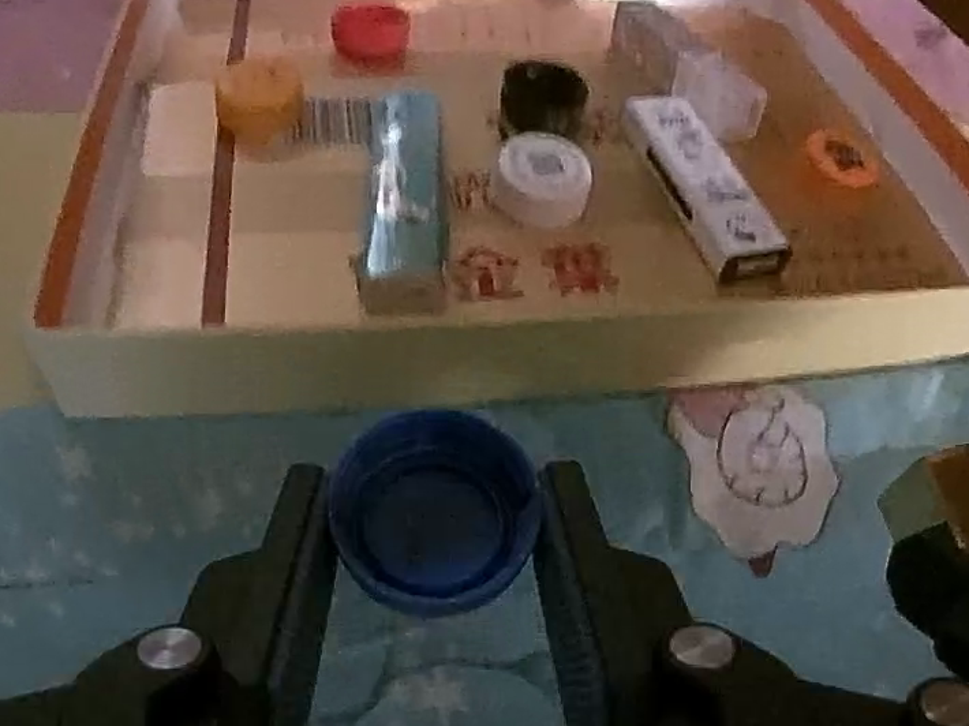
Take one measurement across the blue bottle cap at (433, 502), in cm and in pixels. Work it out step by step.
Actual span ≈ 3.0 cm
Edges: (429, 409), (439, 616)
Span in the image = √((439 - 429)² + (616 - 409)²) = 207 px
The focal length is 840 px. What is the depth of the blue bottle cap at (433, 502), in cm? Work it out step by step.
Depth = focal length · actual span / span in the image = 840 · 3.0 / 207 = 12.2 cm
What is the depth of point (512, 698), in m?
0.15
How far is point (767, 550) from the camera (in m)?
0.18
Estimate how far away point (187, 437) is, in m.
0.19
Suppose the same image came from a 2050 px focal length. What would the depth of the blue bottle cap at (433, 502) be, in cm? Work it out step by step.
Depth = focal length · actual span / span in the image = 2050 · 3.0 / 207 = 29.7 cm
